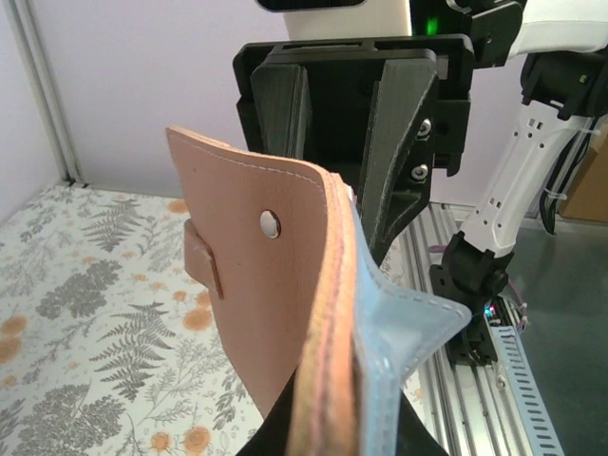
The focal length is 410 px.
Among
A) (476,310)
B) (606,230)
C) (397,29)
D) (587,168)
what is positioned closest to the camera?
(397,29)

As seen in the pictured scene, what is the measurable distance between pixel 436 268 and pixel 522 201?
245mm

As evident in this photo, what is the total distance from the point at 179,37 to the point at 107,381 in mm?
563

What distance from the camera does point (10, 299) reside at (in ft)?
2.026

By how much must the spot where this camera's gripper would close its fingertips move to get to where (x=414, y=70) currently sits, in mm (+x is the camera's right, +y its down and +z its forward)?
(30, -90, 48)

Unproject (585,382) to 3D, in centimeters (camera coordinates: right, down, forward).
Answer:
(39.8, 21.8, 54.7)

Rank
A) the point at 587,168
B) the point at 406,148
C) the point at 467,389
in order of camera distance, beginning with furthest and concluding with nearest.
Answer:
the point at 587,168, the point at 467,389, the point at 406,148

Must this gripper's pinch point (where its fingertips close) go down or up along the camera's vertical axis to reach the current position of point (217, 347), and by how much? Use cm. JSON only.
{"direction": "down", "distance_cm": 12.9}

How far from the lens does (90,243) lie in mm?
723

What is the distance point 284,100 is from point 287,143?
19 mm

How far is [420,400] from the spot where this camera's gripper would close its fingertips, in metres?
0.488

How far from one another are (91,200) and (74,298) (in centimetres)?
25.7

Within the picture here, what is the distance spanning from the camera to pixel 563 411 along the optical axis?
51.0 centimetres

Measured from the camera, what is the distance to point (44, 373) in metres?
0.529

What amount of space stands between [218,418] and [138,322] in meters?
0.192

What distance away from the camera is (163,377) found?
53.1cm

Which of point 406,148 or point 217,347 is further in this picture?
point 217,347

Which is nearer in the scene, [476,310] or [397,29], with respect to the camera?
[397,29]

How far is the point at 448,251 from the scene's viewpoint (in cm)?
57.7

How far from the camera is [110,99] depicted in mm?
809

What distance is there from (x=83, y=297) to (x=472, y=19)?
0.620 metres

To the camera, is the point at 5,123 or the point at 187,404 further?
the point at 5,123

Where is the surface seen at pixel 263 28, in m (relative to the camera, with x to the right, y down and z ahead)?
(-0.068, -0.343, 0.709)

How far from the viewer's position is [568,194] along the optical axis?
836mm

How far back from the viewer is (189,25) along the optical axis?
0.719 m

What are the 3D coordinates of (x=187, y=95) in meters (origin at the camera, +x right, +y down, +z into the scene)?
(-0.218, -0.250, 0.792)

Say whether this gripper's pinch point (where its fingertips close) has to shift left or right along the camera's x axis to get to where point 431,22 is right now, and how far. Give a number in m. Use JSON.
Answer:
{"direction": "right", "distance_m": 0.069}
